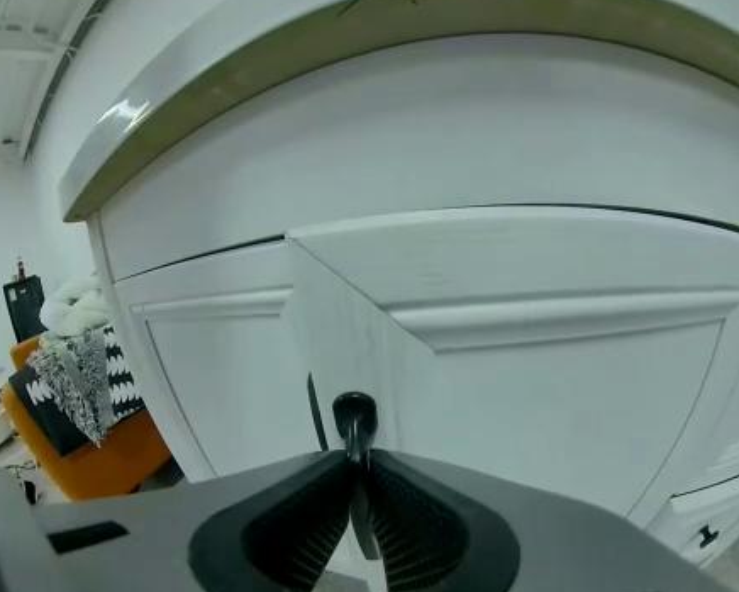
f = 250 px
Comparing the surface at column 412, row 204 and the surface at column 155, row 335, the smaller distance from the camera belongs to the surface at column 412, row 204.
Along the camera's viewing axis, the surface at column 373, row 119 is 12cm out.
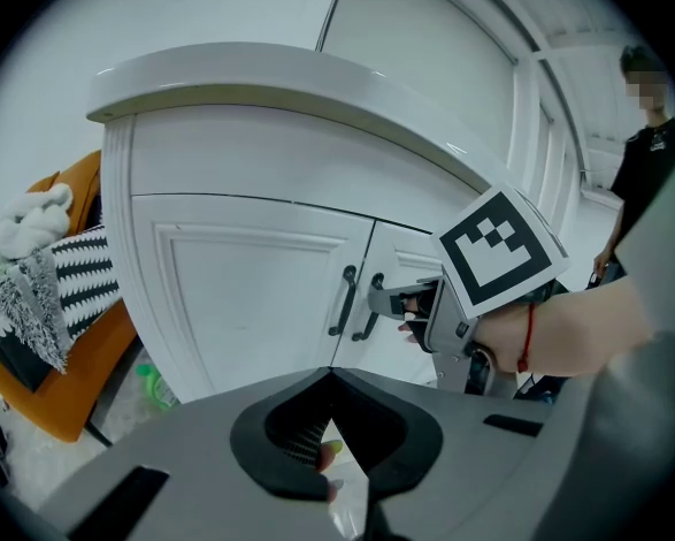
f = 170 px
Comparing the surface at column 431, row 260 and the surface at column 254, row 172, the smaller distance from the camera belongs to the surface at column 254, row 172.
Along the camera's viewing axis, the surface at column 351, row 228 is 21cm out.
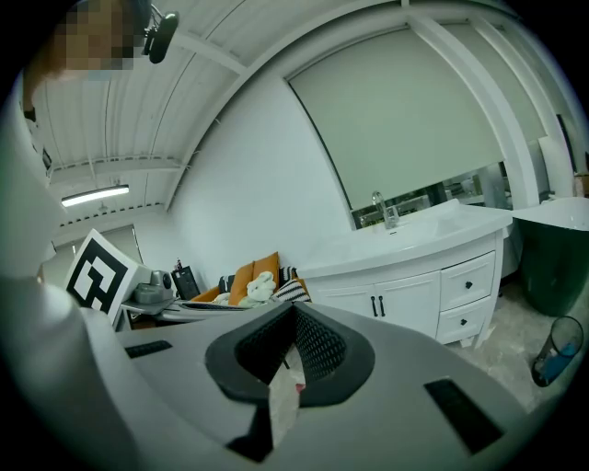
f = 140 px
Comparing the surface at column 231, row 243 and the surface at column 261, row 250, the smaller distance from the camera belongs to the surface at column 261, row 250.
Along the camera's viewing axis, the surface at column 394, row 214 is 75cm out.
